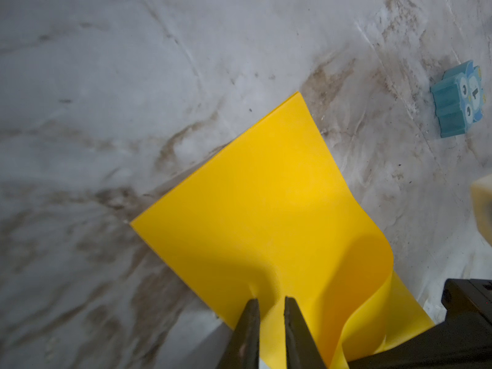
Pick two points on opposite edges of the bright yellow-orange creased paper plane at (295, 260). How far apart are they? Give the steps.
Actual size ≈ 10.1 cm
Opposite edges: (221, 318), (362, 210)
Size in pixels = √((362 − 221)² + (318 − 210)²) = 178 px
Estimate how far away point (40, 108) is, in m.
0.062
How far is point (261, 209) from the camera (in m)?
0.099
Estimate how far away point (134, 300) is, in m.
0.074
